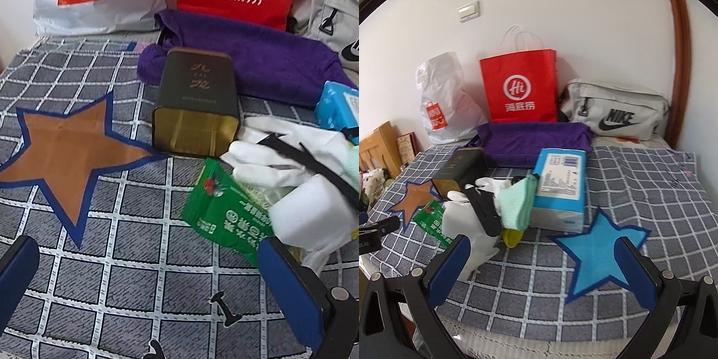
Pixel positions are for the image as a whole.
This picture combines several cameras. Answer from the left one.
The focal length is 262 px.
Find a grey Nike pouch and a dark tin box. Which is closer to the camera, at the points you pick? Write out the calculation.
Grey Nike pouch: at (353, 38), depth ≈ 36.9 cm
Dark tin box: at (195, 102), depth ≈ 22.4 cm
Depths: 22.4 < 36.9
Closer to the camera: dark tin box
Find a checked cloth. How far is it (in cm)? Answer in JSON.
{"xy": [111, 276], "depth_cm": 18.9}
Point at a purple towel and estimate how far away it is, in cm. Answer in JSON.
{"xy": [259, 59], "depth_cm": 39.4}
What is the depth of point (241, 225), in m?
0.184
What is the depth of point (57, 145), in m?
0.271
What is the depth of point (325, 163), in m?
0.205
